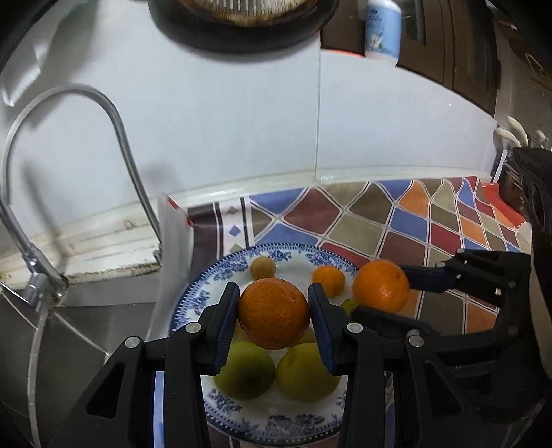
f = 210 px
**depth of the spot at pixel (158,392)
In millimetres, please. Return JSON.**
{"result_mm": 127}

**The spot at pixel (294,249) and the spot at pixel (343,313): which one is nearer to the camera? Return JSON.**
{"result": "spot at pixel (343,313)"}

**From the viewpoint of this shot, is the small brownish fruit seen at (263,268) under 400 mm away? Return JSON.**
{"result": true}

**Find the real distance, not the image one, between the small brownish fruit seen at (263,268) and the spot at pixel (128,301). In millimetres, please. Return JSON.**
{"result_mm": 200}

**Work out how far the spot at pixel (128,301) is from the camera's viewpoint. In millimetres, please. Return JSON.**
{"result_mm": 235}

